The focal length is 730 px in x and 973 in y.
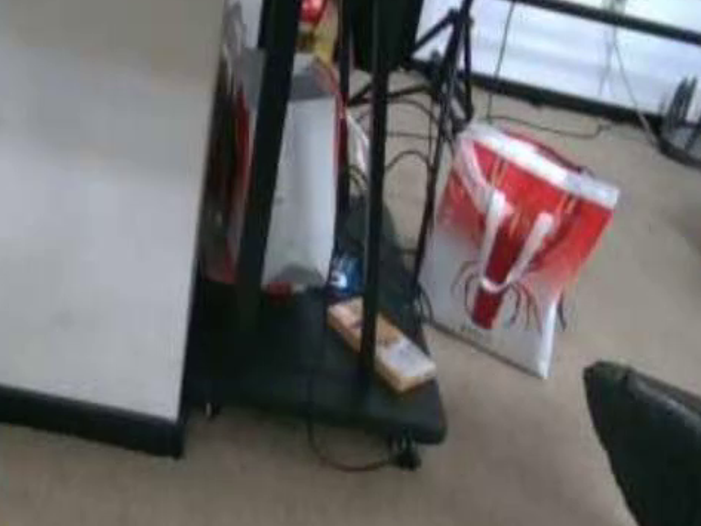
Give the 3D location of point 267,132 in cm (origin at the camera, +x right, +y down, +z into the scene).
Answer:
(-11.3, -13.1, 98.9)

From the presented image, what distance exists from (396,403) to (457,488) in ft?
0.456

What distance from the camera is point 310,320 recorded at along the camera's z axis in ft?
4.032

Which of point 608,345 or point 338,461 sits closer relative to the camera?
point 338,461

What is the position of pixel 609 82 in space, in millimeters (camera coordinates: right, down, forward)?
(1015, -528, 3146)

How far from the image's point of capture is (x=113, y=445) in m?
0.990

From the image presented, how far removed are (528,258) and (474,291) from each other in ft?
0.354

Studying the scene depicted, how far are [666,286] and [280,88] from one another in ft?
4.516

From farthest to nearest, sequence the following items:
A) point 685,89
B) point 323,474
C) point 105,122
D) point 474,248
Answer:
point 685,89
point 474,248
point 323,474
point 105,122

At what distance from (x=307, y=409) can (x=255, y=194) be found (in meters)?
0.254

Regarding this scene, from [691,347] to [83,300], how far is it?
4.580 feet

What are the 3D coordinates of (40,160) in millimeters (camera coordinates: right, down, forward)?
(-377, -96, 845)

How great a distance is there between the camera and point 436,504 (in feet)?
3.616

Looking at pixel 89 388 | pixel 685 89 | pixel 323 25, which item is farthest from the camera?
pixel 685 89

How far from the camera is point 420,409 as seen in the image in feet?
3.720

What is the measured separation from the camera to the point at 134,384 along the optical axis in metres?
0.970

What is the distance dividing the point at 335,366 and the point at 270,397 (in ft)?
0.444

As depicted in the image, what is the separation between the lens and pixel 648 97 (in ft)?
10.442

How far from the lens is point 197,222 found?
2.940ft

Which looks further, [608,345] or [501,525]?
[608,345]

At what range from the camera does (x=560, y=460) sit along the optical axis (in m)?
1.283

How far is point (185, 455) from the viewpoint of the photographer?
1021mm
